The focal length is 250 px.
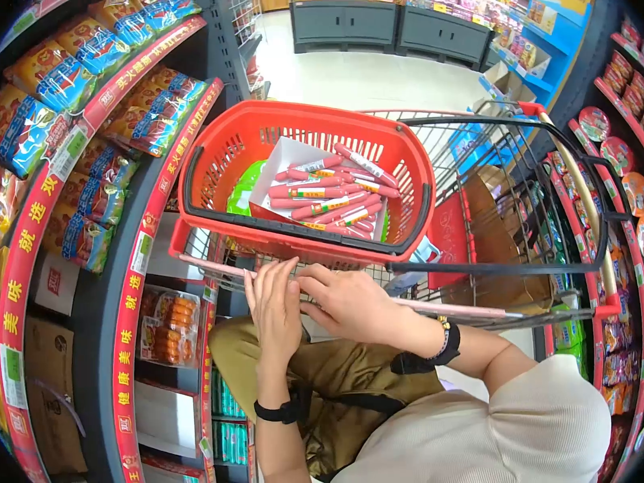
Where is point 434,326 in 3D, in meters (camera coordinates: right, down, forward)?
(0.142, 0.107, 0.278)

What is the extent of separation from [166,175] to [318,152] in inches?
14.08

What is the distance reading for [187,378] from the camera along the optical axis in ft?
1.732

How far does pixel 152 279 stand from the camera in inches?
32.31

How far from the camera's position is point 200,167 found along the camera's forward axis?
437 mm

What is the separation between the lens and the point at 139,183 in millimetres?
436

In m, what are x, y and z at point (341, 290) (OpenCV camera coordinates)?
(0.022, 0.056, 0.281)

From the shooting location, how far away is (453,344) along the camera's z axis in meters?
0.271

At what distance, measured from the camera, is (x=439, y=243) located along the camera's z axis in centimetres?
57.4

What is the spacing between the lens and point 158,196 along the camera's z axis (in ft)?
1.404

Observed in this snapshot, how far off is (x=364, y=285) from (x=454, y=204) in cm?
39.9

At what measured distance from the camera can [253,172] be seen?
2.009 ft

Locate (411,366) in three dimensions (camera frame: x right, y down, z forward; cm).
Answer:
(12.5, 17.7, 30.1)

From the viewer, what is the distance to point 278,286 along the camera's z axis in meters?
0.332

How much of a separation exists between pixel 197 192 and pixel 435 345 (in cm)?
48.0
